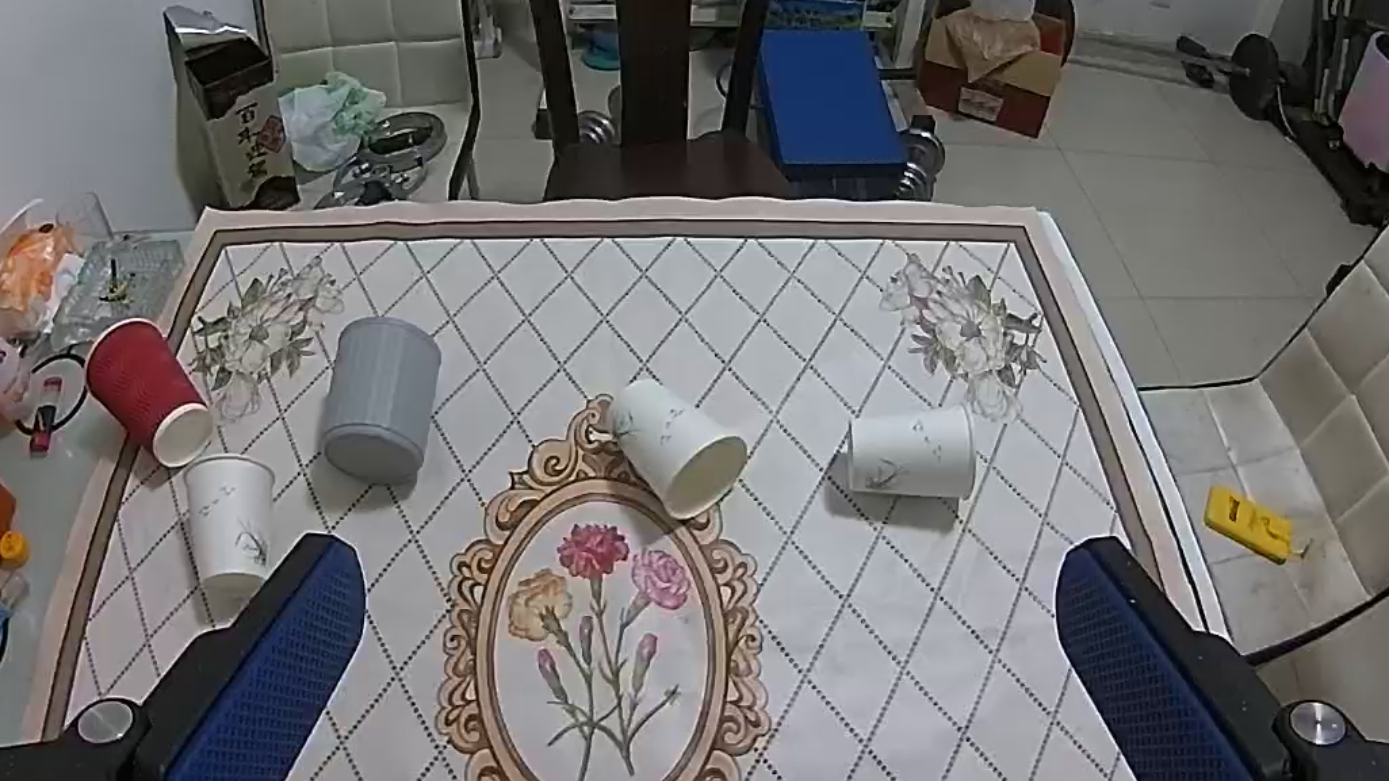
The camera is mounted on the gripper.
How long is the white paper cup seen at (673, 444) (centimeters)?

about 10.5 cm

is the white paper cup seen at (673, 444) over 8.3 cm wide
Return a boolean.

false

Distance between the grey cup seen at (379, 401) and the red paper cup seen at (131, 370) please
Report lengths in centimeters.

about 23.7 cm

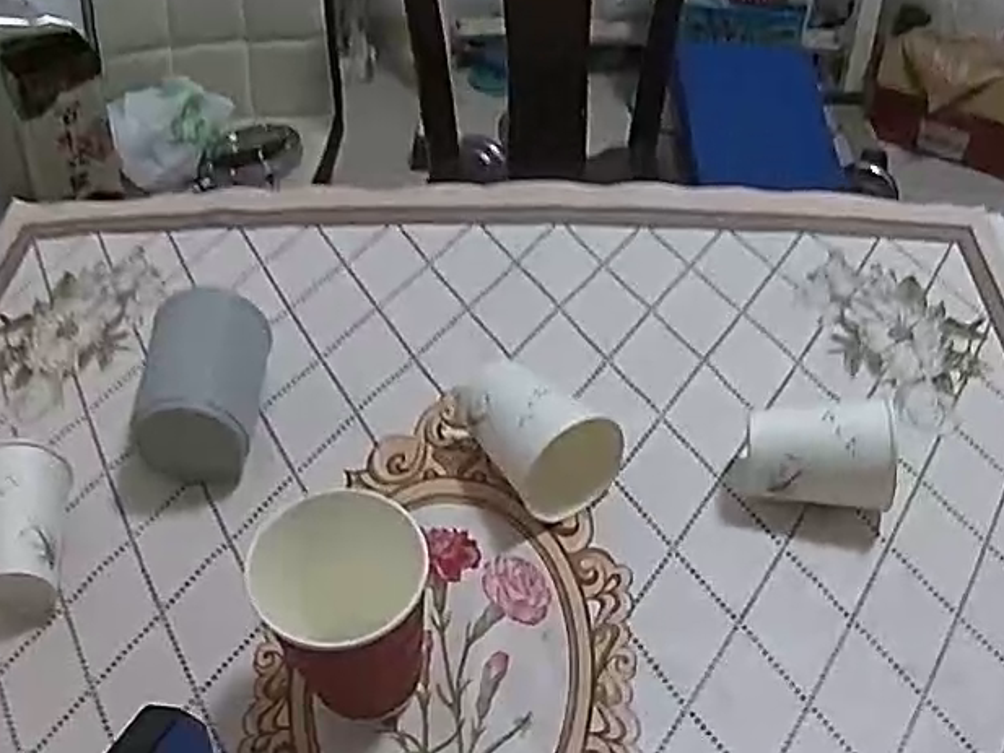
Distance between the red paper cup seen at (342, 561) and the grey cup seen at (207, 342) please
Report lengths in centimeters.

about 22.1 cm

